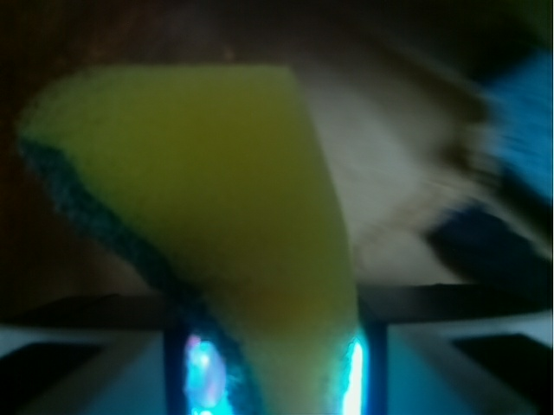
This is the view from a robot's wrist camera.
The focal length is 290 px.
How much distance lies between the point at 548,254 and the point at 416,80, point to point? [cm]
6.5cm

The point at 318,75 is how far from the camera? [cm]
7.8cm

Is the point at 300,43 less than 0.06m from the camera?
nope

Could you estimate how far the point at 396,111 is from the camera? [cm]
7.5cm

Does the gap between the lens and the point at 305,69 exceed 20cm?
nope

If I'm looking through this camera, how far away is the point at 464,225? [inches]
3.1in

